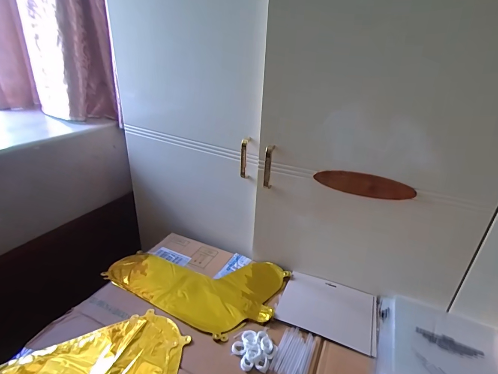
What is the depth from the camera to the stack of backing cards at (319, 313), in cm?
64.4
